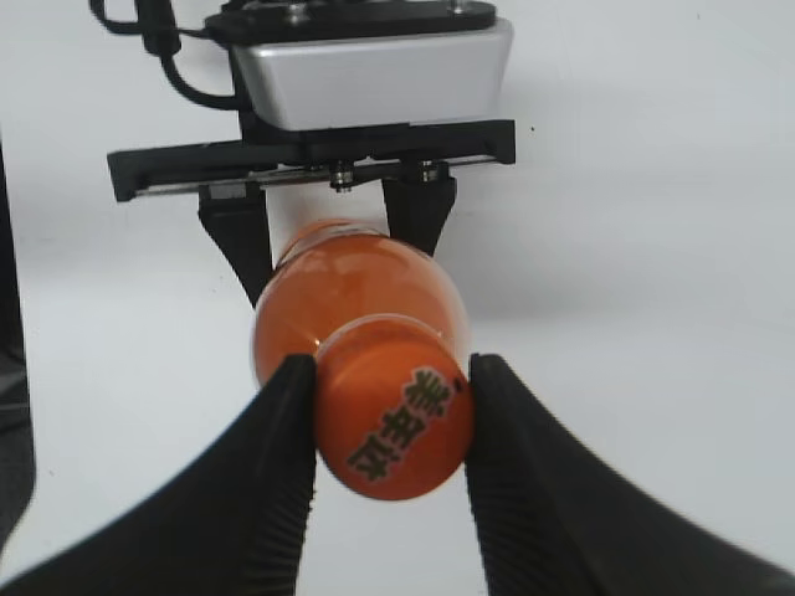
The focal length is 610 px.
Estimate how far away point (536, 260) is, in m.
0.357
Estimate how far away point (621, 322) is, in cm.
36.7
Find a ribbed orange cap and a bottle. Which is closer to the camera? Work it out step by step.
Ribbed orange cap: pixel (393, 400), depth ≈ 10.1 cm
Bottle: pixel (354, 298), depth ≈ 13.9 cm
Compare the depths: 10.1 < 13.9
Closer to the camera: ribbed orange cap
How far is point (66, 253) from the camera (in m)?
0.319
